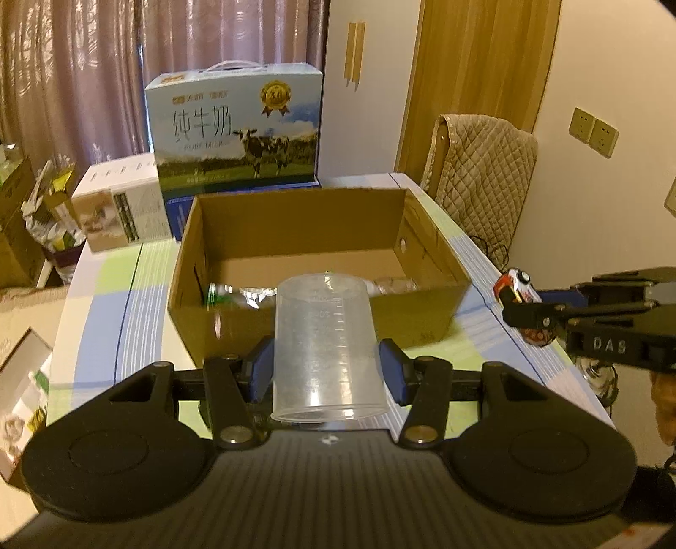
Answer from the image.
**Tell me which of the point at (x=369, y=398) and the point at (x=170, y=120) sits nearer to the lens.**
the point at (x=369, y=398)

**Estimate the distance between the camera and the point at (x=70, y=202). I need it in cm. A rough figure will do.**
~79 centimeters

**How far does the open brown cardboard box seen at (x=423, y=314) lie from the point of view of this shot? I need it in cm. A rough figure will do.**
~36 centimeters

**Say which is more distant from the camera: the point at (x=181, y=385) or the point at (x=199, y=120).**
the point at (x=199, y=120)

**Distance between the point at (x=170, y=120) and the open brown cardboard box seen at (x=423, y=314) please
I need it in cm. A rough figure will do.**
~45 centimeters

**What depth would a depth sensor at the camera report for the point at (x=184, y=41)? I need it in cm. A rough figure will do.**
~101 centimeters

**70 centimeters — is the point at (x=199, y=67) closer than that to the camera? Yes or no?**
no

